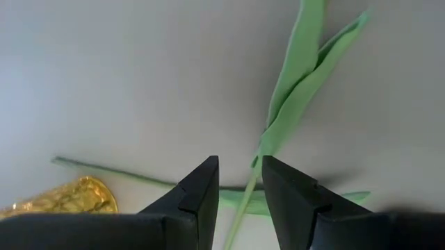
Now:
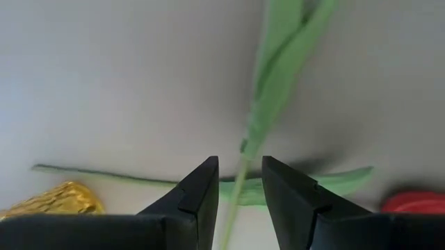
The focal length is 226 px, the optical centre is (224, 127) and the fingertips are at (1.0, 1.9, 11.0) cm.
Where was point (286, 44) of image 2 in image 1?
[302, 79]
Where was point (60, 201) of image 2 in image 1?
[79, 193]
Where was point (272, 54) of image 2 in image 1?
[289, 86]
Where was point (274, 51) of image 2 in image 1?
[292, 84]
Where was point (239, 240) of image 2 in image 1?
[243, 245]
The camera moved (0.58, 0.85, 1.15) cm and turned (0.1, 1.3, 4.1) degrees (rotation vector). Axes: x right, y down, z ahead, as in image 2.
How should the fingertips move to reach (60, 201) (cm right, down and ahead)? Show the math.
Same point in image 1: (79, 193)
Lens distortion: small
With the camera's turn undone = (79, 193) rotated by (-0.1, -1.3, -4.1) degrees = (77, 205)
Disparity in x = 77 - 60 = 17 px
Pixels from centre = 77 - 224 = -147 px
Depth = (focal length * move right - pixels from centre * move ahead) / disparity = (226 * 0.58 - (-147) * 1.15) / 17 = (131.08 - (-169.05)) / 17 = 300.13 / 17 = 17.7 cm
Right of the camera ~ -13.1 cm
Down from the camera ~ 5.8 cm
From the fingertips = (right, down, depth) - fingertips = (-13.1, 5.8, 17.7) - (1.0, 1.9, 11.0) = (-14.1, 3.9, 6.7) cm
If I closed now, would that point be between the fingertips? no
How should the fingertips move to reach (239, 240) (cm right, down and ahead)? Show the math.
Same point in image 1: (243, 245)
Lens distortion: small
With the camera's turn undone = (243, 245) rotated by (-0.1, -1.3, -4.1) degrees = (246, 244)
Disparity in x = 246 - 239 = 7 px, too small to triangulate
Estimated depth ~ 16.2 cm
Right of the camera = (x - centre x) * depth / focal length = (239 - 224) * 16.2 / 226 = 1.1 cm
Down from the camera = (y - centre y) * depth / focal length = (240 - 127) * 16.2 / 226 = 8.1 cm
From the fingertips = (right, down, depth) - fingertips = (1.1, 8.1, 16.2) - (1.0, 1.9, 11.0) = (0.1, 6.2, 5.2) cm
If I closed now, would that point be between the fingertips? no
